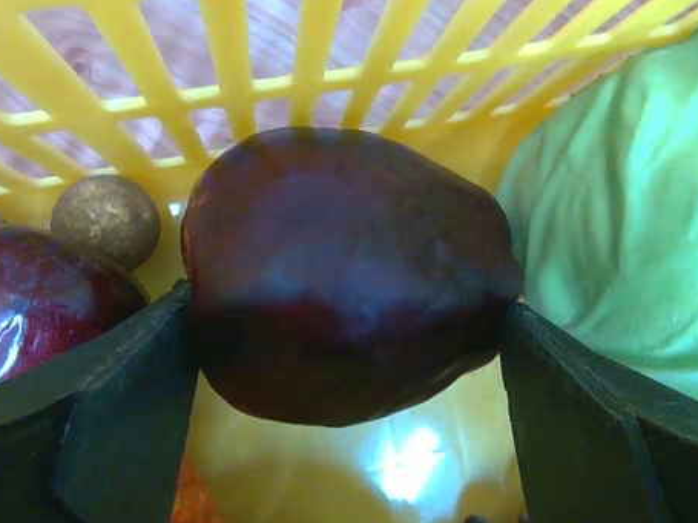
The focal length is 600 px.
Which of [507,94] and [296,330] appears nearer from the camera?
[296,330]

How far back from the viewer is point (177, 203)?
173 mm

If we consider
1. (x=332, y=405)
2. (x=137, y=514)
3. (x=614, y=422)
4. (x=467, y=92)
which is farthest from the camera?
(x=467, y=92)

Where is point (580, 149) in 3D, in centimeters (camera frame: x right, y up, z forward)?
(5.3, 2.6, 13.4)

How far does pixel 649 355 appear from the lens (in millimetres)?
130

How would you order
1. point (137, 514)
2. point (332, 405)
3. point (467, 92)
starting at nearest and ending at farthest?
point (137, 514)
point (332, 405)
point (467, 92)

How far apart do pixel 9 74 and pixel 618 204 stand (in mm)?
114

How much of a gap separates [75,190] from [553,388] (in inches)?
4.77

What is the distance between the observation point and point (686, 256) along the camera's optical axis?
4.45 inches

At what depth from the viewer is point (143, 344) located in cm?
10.8

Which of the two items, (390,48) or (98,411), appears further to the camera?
(390,48)

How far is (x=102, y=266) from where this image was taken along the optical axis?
0.439 ft

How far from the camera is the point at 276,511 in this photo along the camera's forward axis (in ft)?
0.607

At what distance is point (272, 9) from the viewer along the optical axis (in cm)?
17.5

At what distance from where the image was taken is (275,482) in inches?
7.30

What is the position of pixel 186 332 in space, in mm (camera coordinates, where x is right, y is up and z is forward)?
(-35, -15, 132)

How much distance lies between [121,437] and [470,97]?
0.384 ft

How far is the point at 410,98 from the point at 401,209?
0.125ft

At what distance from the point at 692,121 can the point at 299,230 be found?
8.0 centimetres

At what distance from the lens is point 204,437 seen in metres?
0.182

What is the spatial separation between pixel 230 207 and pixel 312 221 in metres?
0.017

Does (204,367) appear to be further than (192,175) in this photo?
No

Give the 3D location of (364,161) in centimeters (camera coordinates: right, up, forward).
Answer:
(0.3, 2.1, 12.6)
